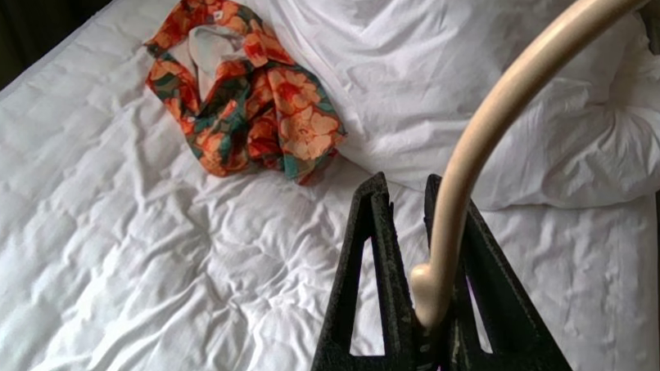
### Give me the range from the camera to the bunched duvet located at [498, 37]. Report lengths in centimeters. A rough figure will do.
79 cm

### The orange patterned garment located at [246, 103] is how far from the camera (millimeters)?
849 mm

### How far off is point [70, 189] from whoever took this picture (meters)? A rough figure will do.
0.83 m

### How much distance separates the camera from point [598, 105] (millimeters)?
875 mm

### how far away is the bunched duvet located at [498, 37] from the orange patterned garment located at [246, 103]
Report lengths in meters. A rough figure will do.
0.40 m

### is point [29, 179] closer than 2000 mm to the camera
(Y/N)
Y

